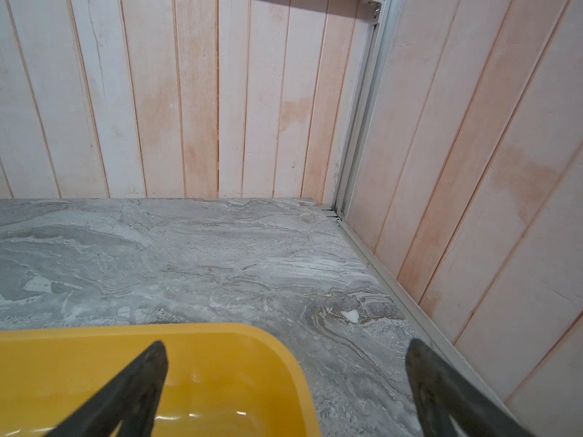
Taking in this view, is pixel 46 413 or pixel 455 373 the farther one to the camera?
pixel 46 413

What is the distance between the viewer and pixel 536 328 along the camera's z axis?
23.8 centimetres

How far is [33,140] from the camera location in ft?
1.31

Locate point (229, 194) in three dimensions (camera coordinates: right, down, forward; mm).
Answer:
(-133, -48, 517)

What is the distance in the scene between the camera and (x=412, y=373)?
0.09 m

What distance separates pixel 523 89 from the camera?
25.2cm

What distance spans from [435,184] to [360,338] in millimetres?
227

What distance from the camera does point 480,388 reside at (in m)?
0.27

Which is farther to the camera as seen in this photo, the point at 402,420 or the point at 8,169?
the point at 8,169

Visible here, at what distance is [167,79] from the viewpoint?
413mm

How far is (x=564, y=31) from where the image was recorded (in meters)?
0.22

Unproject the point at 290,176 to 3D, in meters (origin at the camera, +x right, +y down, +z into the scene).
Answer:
(-0.004, -0.086, 0.528)

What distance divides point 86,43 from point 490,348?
2.201 ft

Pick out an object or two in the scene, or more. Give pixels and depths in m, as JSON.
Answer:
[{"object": "yellow tray", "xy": [66, 363], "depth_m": 0.168}]

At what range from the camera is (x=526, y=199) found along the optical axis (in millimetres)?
248

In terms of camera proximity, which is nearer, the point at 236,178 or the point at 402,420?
the point at 402,420

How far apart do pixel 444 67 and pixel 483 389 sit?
37.6 centimetres

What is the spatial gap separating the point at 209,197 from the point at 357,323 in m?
0.37
